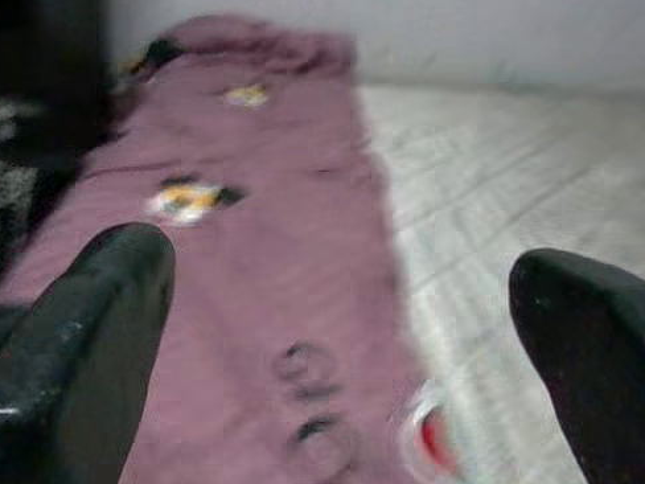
(1) Find how much deeper the point at (226, 168) is than the point at (286, 377) in this image. Report lengths in centimetres. Just the number.
Solution: 36.9
(2) Give me the depth of the point at (66, 217). Report lengths in centimetres. Just the number.
Solution: 68.3
(3) How far back from the lens is the point at (382, 185)? Report lengths in centimetres. Just the number.
Solution: 81.4
